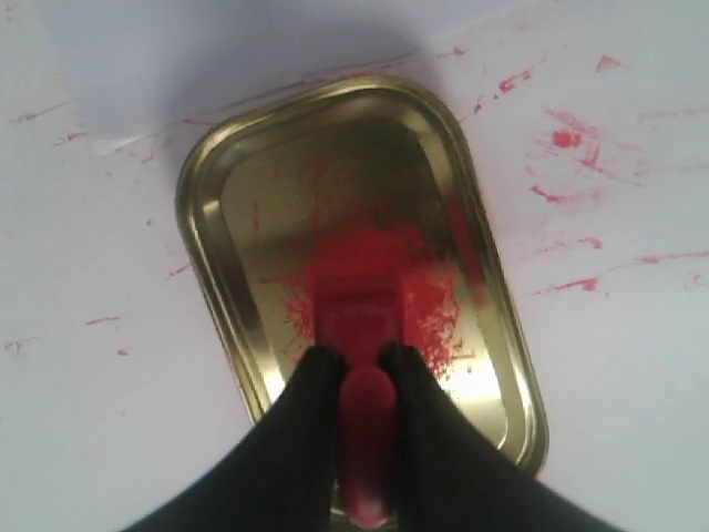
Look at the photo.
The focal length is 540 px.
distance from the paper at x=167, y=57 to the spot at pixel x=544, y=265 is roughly 12.7 cm
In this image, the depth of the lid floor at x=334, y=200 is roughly 16.3 cm.
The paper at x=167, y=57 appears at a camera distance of 16.0 cm.
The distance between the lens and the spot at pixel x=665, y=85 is 15.2 cm.
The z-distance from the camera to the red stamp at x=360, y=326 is 11.7 cm.
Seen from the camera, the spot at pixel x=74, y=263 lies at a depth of 17.5 cm.
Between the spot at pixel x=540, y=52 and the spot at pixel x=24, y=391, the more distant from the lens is the spot at pixel x=24, y=391.
